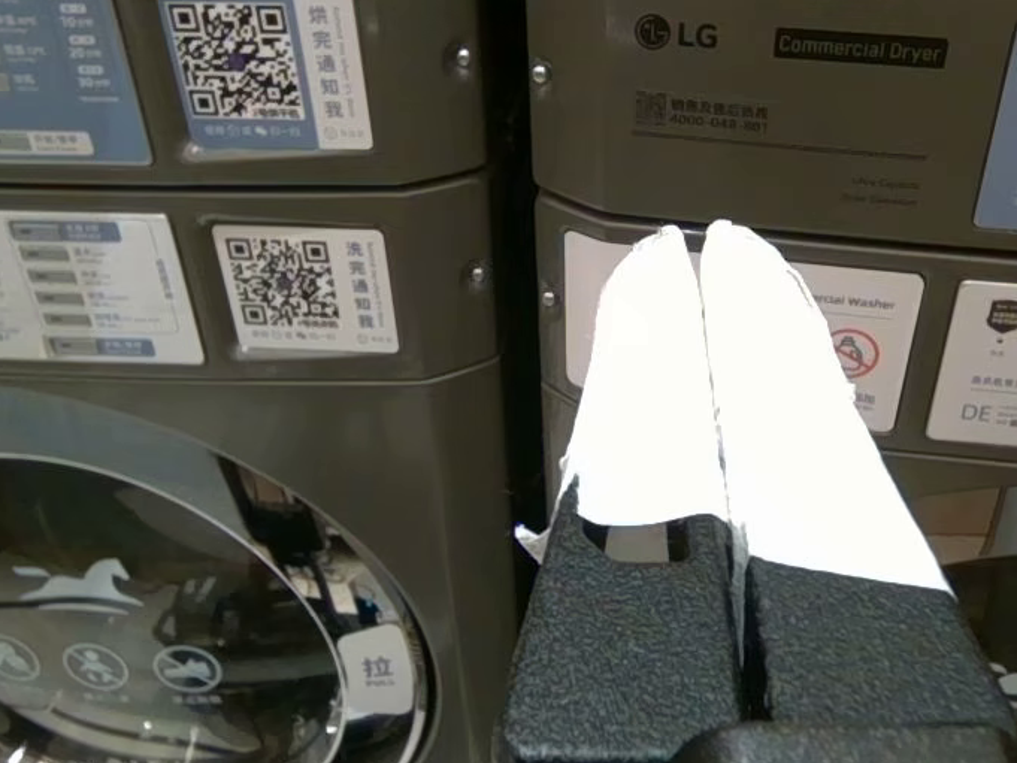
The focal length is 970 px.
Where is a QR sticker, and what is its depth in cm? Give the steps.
Position in the image: (236, 57)
Opposite edges: (176, 61), (297, 61)
Size in the image = 297 − 176 = 121 px
True size ≈ 6.4 cm
Depth = focal length × true size ÷ size in the image = 970 × 6.4 ÷ 121 = 51.3 cm
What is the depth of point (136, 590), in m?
0.74
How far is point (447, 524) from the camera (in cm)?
67.8
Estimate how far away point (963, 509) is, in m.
0.58
